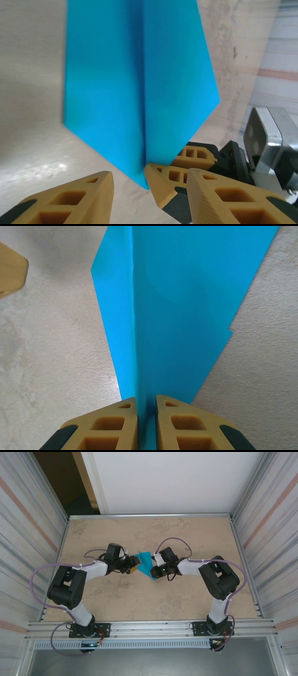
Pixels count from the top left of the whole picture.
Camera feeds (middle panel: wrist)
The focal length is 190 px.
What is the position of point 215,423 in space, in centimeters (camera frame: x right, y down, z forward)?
(2.3, 3.0, 6.5)

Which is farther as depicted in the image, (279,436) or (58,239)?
(58,239)

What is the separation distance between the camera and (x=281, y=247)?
3.15 inches

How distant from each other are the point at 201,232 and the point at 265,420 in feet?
0.30

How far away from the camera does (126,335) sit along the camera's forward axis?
0.369 ft

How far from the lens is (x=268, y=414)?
0.259ft

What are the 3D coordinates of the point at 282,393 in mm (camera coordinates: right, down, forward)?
(55, 23, 77)

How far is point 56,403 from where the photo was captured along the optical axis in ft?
0.45

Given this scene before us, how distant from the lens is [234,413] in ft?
0.28

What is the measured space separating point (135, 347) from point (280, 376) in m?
0.07

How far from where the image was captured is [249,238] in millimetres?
83

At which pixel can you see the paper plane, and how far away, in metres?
(186, 295), 0.095 metres

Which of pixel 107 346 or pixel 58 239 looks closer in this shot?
pixel 107 346

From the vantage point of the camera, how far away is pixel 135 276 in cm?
11.0

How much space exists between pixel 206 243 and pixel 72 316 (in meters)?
0.10

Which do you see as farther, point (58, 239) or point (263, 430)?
point (58, 239)

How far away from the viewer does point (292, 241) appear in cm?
7.8
